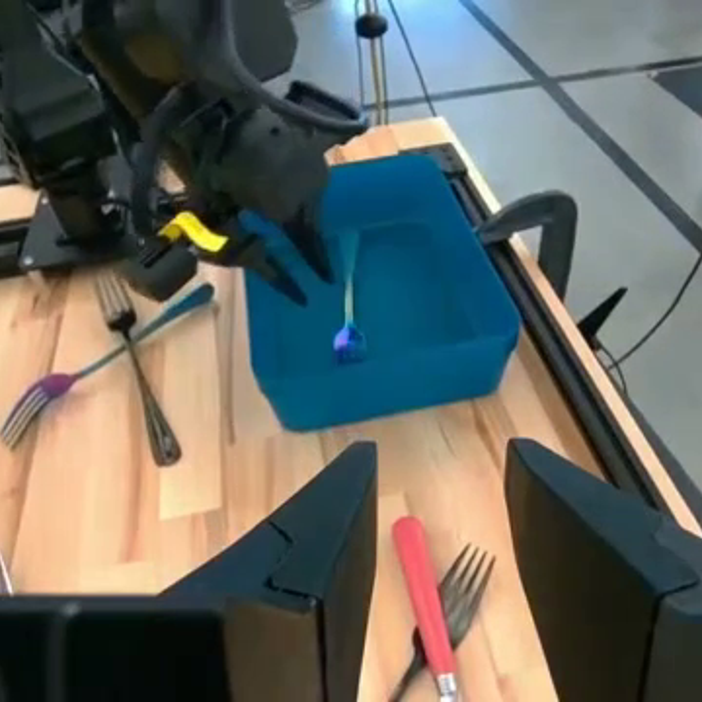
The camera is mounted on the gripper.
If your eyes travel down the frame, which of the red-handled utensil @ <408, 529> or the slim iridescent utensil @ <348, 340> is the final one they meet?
the red-handled utensil
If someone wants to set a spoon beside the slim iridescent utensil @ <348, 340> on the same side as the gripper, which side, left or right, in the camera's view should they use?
right
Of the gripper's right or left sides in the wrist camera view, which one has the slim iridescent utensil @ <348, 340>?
left
